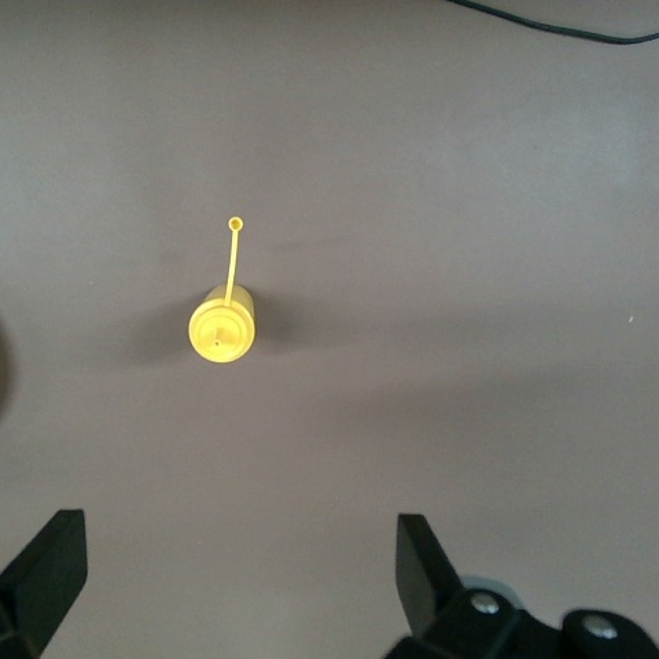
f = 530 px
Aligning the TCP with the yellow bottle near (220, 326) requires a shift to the left.
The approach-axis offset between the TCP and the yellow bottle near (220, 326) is 8 inches.
